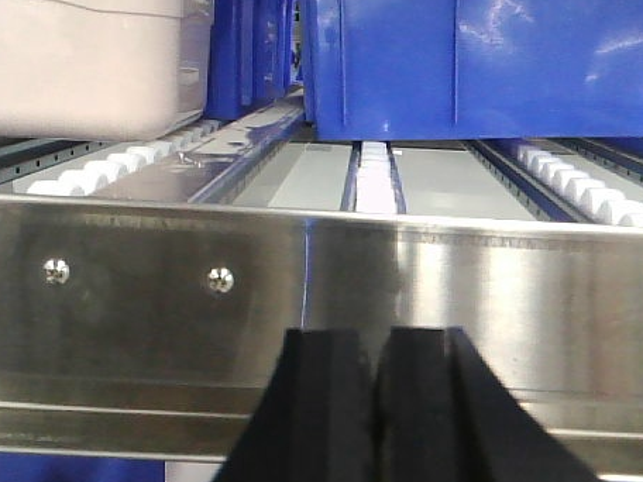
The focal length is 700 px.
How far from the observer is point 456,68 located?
1.914ft

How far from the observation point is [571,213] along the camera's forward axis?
493 mm

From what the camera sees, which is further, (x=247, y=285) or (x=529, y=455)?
(x=247, y=285)

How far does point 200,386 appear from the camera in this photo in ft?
0.801

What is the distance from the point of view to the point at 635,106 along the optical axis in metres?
0.582

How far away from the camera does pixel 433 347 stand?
0.105m

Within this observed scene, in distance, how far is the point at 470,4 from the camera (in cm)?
57.0

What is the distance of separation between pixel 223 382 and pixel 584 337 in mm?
123

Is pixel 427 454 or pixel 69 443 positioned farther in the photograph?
pixel 69 443

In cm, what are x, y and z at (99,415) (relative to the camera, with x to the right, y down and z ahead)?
(-7.3, 5.7, 24.3)

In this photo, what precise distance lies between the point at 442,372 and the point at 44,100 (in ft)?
1.535

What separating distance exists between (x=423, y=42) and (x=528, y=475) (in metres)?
0.548

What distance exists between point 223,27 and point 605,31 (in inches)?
13.33

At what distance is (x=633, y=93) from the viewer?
579 mm

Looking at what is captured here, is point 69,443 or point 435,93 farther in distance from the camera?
point 435,93

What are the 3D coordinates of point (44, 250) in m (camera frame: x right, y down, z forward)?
(-0.092, 0.003, 0.244)

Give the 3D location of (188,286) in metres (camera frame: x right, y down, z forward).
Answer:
(-0.045, 0.015, 0.242)

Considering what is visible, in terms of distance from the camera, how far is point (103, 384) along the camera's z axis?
0.243 m

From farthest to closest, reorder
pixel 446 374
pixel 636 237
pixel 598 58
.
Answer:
1. pixel 598 58
2. pixel 636 237
3. pixel 446 374

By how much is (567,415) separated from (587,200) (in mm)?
297

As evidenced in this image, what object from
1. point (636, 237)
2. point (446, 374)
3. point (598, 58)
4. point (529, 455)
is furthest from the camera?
point (598, 58)

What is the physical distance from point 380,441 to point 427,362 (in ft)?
0.054

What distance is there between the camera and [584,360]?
238 millimetres
